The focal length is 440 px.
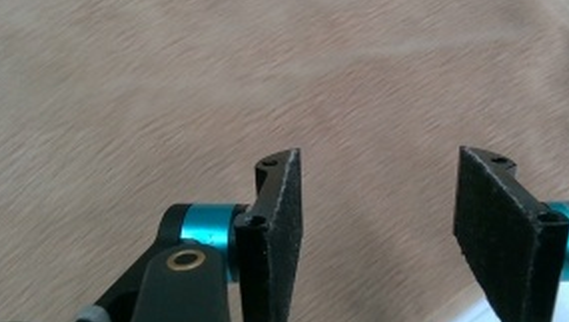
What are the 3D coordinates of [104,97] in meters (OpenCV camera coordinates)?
(-0.089, -0.032, 0.230)

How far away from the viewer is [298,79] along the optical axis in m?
0.215

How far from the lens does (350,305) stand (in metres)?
0.158

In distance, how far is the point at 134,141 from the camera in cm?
21.3

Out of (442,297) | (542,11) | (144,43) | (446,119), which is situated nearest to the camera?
(442,297)

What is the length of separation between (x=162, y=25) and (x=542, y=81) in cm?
20.0

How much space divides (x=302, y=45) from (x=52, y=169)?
0.133m

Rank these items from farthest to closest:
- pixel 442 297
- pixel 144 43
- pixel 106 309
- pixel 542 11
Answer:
pixel 144 43, pixel 542 11, pixel 442 297, pixel 106 309

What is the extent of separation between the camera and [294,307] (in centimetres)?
16.2

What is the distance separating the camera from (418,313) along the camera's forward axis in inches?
6.01

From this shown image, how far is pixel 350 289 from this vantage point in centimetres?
16.1

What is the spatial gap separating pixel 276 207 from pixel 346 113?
127 millimetres

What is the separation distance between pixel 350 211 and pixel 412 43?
9.6 cm

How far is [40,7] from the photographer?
27.5cm

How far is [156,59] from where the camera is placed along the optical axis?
0.238 meters

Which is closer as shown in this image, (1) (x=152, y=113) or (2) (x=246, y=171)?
(2) (x=246, y=171)

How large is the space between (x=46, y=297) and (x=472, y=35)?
0.224 meters

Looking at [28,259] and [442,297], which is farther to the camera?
[28,259]

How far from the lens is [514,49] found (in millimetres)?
203

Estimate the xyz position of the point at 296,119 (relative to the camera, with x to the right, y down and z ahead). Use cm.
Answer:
(0.6, -1.9, 20.4)

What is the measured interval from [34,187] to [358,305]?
0.155 metres

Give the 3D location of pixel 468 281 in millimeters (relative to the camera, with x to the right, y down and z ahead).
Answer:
(69, 45, 155)
